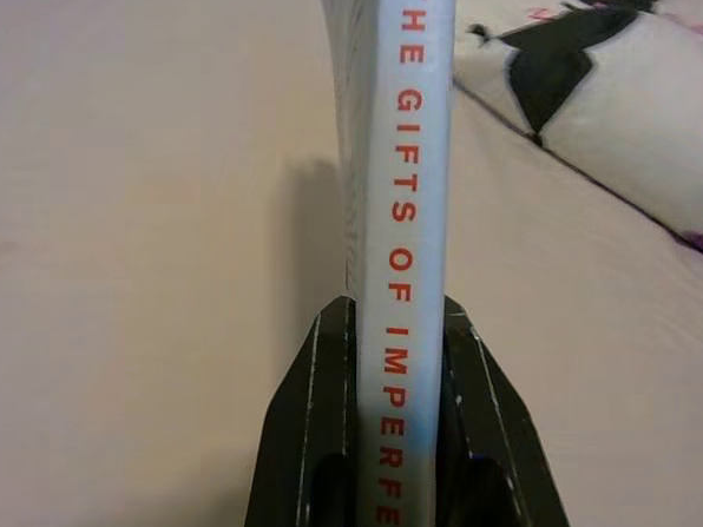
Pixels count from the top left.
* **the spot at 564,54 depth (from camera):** 0.391 m
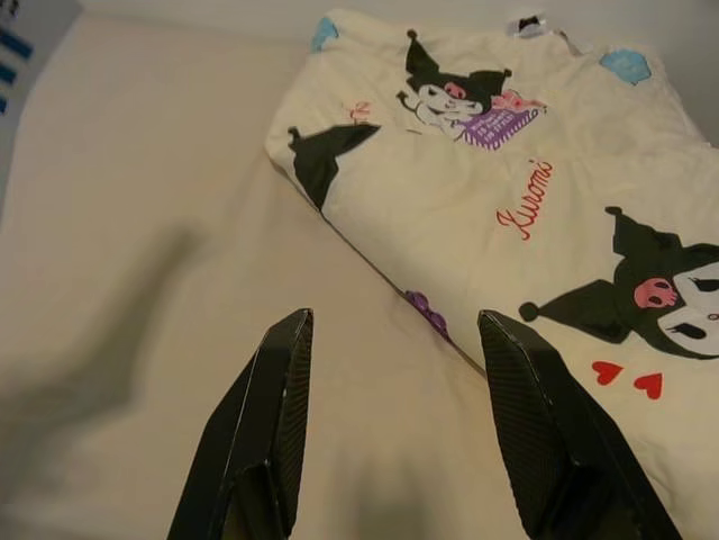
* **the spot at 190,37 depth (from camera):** 0.843 m
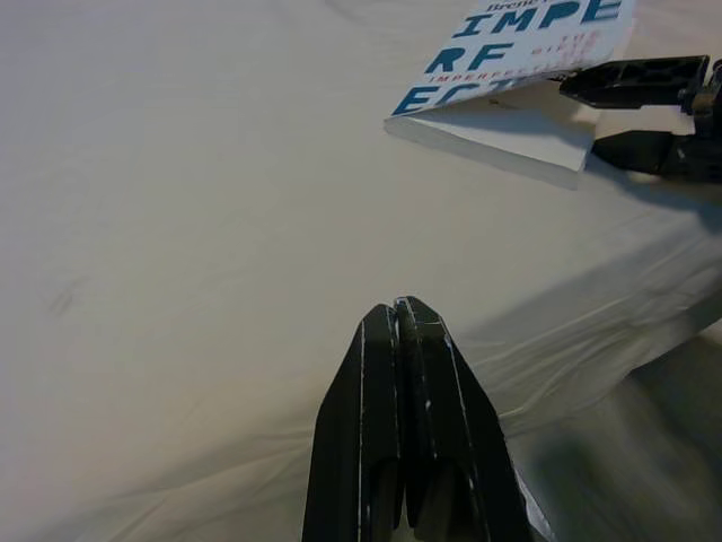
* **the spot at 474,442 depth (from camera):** 0.065 m
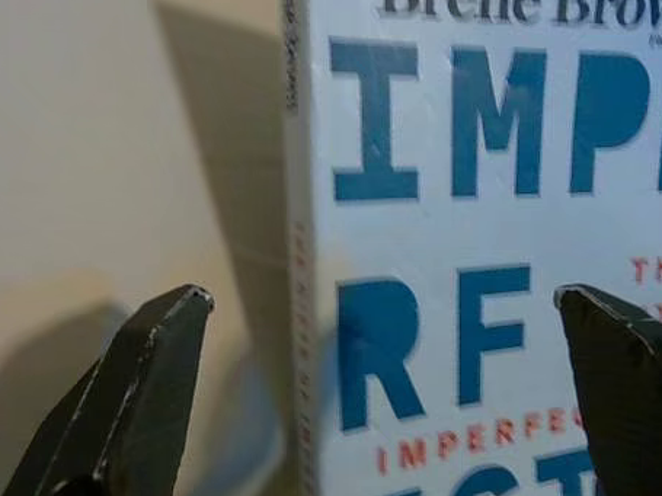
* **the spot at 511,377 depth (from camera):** 0.178 m
